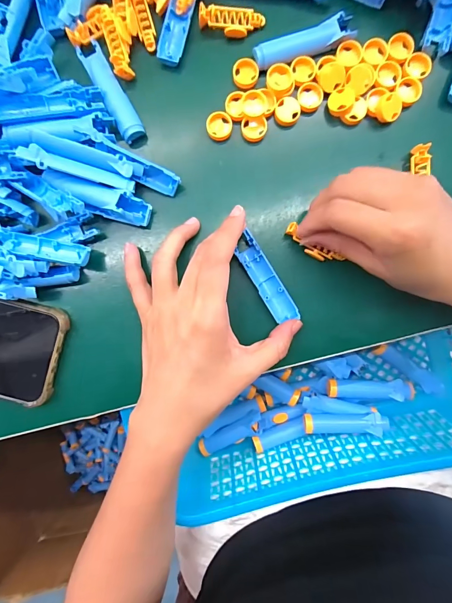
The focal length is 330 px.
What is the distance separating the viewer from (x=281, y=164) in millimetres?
260

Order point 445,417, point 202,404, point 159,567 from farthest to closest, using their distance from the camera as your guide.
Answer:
point 445,417
point 159,567
point 202,404

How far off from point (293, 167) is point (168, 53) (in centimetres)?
12.7

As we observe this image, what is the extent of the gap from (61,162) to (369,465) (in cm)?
35.4

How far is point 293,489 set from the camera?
0.985 ft

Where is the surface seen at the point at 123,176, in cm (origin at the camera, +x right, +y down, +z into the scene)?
(-7.3, -8.9, 23.6)

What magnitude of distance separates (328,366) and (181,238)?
212mm

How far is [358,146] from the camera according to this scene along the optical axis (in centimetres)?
25.8

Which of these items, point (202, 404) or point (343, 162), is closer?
point (202, 404)

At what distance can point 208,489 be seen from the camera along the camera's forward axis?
12.89 inches

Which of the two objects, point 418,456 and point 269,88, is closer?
point 269,88

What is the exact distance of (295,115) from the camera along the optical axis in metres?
0.25

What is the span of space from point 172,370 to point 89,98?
208mm

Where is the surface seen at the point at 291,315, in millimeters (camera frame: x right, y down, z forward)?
(49, 10, 247)

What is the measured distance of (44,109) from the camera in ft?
0.79

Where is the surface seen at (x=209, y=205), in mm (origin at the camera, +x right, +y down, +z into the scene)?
(-13, -76, 262)

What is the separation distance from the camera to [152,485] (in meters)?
0.23

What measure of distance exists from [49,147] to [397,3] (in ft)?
0.93

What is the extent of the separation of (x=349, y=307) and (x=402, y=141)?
13.6cm

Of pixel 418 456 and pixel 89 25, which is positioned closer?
pixel 89 25

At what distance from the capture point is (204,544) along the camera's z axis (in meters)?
0.33

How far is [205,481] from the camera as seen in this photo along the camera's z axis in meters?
0.34

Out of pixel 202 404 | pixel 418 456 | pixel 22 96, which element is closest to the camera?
pixel 202 404
